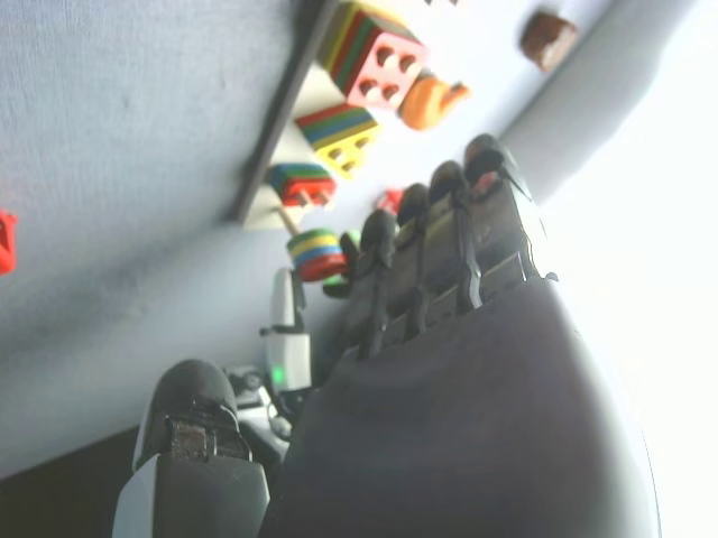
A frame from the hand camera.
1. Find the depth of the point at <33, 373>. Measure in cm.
Roughly 32.4 centimeters.
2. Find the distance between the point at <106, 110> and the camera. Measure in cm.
Estimated at 18.5 centimeters.
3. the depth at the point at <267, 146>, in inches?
Roughly 10.1 inches from the viewpoint.
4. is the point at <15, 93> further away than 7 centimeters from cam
Yes.
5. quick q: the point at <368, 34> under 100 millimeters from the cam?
No.
